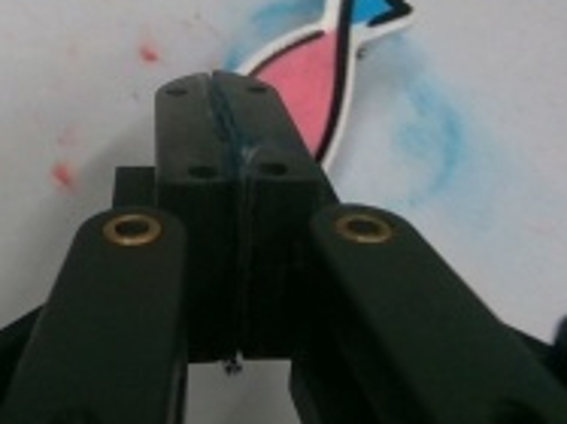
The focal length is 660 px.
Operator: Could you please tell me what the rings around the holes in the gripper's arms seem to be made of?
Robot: Brass-coloured metal
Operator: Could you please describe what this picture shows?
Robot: A black two-jawed gripper reaches over a pale surface with red and blue smudges, partly hiding a flat pink and blue shape with black lines and a white border.
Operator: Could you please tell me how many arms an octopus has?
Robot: An octopus has eight arms.
Operator: Is the spot at x=335, y=274 or is the fish seen at x=322, y=49 the farther one from the camera?
Robot: Comparing the fish seen at x=322, y=49 and the spot at x=335, y=274, the more distant object is the fish seen at x=322, y=49.
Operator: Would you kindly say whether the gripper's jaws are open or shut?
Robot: The gripper's jaws are shut, with the two halves pressed together.
